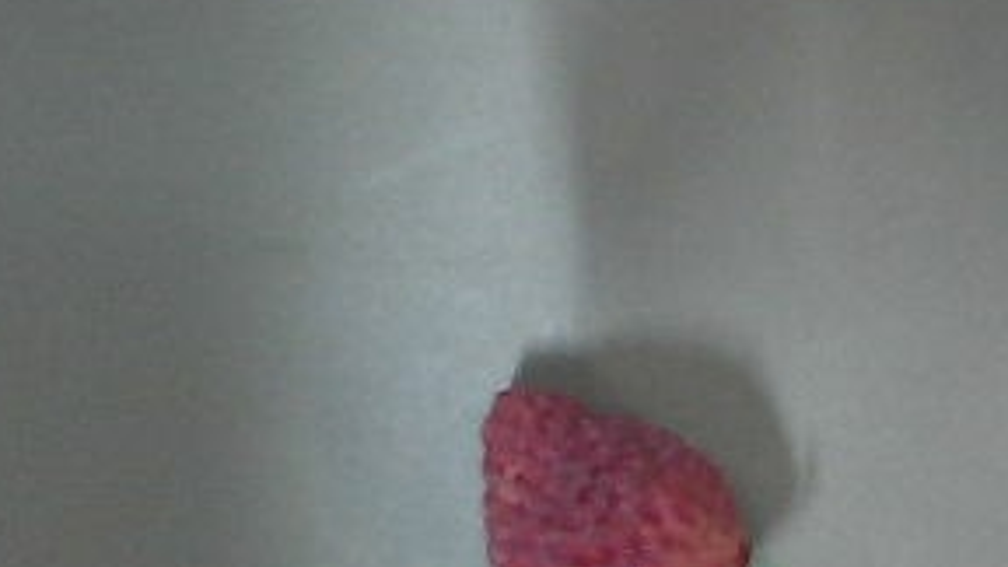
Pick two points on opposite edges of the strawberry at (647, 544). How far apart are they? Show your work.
Actual span ~ 3.1 cm
Edges: (488, 544), (747, 544)
Span in the image = 747 - 488 = 259 px
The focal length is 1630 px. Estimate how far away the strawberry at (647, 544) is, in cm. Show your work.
Depth = focal length * actual span / span in the image = 1630 * 3.1 / 259 = 19.5 cm
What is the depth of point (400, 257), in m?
0.205
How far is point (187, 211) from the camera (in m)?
0.206
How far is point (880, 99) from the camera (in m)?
0.196
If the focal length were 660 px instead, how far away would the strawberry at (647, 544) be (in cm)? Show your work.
Depth = focal length * actual span / span in the image = 660 * 3.1 / 259 = 7.9 cm
